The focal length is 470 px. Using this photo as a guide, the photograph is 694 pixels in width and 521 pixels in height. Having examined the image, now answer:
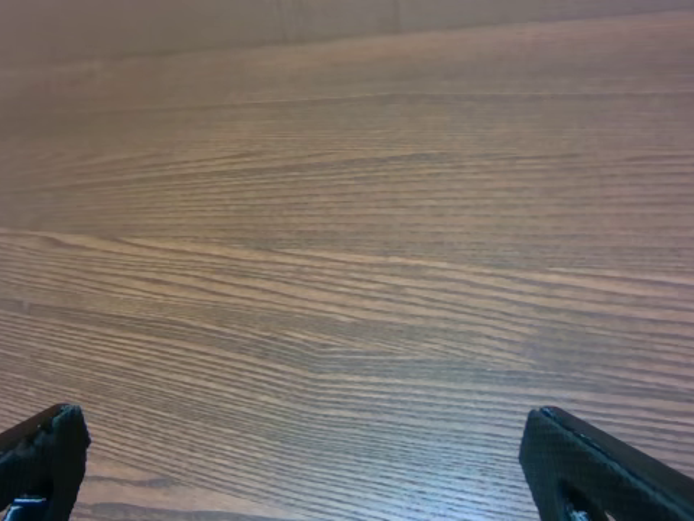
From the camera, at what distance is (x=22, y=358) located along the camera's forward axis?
0.959 ft

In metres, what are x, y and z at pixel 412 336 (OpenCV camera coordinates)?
(0.037, 0.043, 0.272)

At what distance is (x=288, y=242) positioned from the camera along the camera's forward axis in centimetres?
33.9

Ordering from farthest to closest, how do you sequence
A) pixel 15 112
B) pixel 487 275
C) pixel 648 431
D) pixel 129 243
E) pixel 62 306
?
1. pixel 15 112
2. pixel 129 243
3. pixel 62 306
4. pixel 487 275
5. pixel 648 431

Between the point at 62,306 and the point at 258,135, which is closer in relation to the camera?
the point at 62,306

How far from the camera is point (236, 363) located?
0.272 metres

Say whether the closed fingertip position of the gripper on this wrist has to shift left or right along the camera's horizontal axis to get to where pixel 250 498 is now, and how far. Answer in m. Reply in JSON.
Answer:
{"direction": "left", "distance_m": 0.037}

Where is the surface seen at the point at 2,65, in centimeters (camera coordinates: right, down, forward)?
(-58.0, -32.8, 73.0)

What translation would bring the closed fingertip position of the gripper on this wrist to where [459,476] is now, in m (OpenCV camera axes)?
(0.059, 0.063, 0.122)

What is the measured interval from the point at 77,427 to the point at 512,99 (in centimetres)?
43.8

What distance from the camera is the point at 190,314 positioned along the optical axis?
0.302 m

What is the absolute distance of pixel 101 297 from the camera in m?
0.323

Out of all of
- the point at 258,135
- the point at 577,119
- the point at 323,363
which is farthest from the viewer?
the point at 258,135

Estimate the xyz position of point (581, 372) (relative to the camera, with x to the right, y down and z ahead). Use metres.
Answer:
(0.117, 0.056, 0.245)

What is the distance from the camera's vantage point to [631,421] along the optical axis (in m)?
0.226

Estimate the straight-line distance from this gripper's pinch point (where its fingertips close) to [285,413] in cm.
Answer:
16.1

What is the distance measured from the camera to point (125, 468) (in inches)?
9.23

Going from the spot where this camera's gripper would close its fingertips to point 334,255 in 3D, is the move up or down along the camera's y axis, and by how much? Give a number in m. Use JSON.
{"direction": "up", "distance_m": 0.038}

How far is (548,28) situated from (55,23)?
2.208 feet

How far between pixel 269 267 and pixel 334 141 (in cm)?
15.7

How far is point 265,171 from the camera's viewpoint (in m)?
0.406

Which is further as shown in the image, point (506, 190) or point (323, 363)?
point (506, 190)

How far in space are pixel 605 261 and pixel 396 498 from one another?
187 mm

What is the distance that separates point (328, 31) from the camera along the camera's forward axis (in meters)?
0.591

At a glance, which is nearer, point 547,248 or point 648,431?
point 648,431

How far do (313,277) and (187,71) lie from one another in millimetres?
425

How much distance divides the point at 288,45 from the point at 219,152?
0.244m
